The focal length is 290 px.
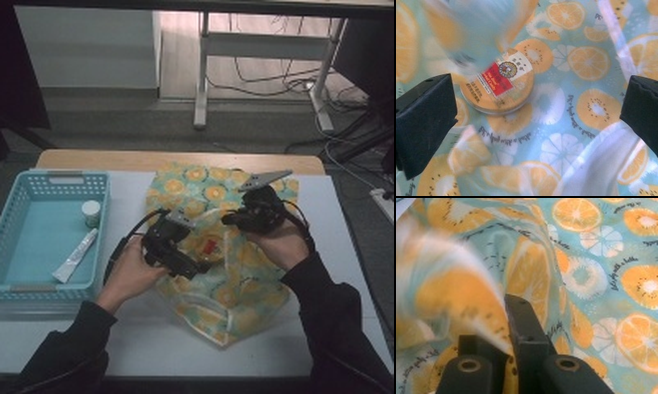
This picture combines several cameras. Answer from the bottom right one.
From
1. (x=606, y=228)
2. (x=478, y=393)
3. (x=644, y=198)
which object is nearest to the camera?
(x=478, y=393)

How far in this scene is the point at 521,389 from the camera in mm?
80

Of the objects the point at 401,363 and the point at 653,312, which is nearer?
the point at 401,363

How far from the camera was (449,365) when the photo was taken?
0.070 meters

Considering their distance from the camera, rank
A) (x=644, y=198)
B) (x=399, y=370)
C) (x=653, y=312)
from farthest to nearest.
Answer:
(x=644, y=198) → (x=653, y=312) → (x=399, y=370)

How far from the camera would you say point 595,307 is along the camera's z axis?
0.861 feet

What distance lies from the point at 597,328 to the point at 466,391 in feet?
0.667

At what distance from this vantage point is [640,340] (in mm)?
249

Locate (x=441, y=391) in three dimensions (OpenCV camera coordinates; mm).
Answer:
(-19, 21, 60)

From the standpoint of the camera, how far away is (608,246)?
298 millimetres

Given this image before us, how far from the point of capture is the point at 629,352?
0.244m

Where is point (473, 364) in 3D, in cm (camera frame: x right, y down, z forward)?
(-1.4, 1.8, 7.3)

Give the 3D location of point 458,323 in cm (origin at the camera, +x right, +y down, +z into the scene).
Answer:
(-2.2, 0.9, 9.0)

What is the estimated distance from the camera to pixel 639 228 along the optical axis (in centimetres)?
31.0

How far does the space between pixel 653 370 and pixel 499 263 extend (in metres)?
0.171

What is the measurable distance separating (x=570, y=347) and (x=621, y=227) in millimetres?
151

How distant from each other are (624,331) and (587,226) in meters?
0.119

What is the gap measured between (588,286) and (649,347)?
0.069 metres

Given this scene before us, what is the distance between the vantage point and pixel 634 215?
12.65 inches

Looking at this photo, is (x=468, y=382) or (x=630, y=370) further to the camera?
(x=630, y=370)

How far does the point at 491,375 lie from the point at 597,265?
233mm

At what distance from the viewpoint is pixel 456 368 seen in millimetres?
69
